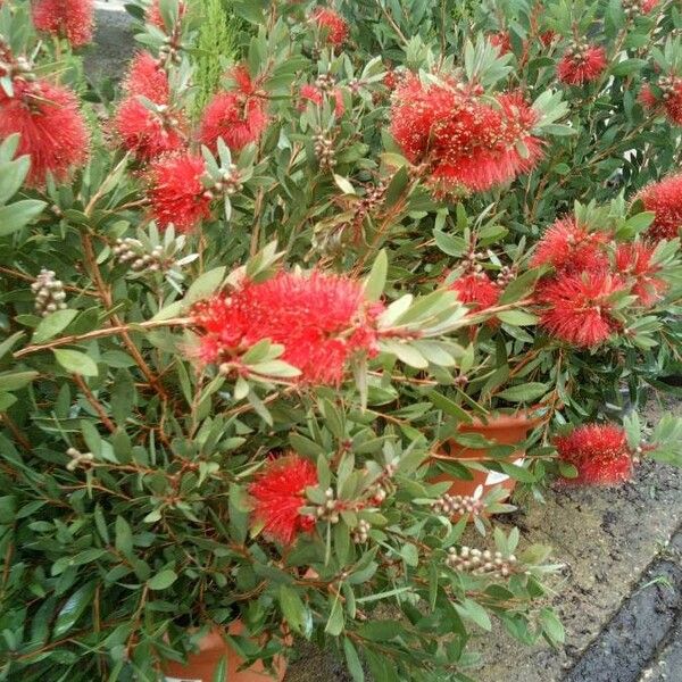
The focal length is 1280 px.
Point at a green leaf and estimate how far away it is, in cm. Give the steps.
Pixel: (74, 608)
Opposite edges: (53, 635), (93, 580)
Size in pixels = √((93 − 53)² + (635 − 580)²) = 68 px
True size ≈ 4.5 cm
Distance = focal length × true size / size in pixels = 1280 × 4.5 / 68 = 84.7 cm
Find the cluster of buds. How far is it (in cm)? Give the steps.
Pixel: (481, 562)
Opposite edges: (447, 557), (514, 566)
Size in pixels = √((514 − 447)² + (566 − 557)²) = 68 px
True size ≈ 4.7 cm
Distance = focal length × true size / size in pixels = 1280 × 4.7 / 68 = 88.5 cm
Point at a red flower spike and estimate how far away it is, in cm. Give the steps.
Pixel: (293, 324)
Opposite edges: (193, 319), (375, 326)
Size in pixels = √((375 − 193)² + (326 − 319)²) = 182 px
True size ≈ 9.7 cm
Distance = focal length × true size / size in pixels = 1280 × 9.7 / 182 = 68.2 cm
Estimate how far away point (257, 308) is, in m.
0.697
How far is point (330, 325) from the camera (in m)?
0.661
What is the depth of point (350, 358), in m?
0.675
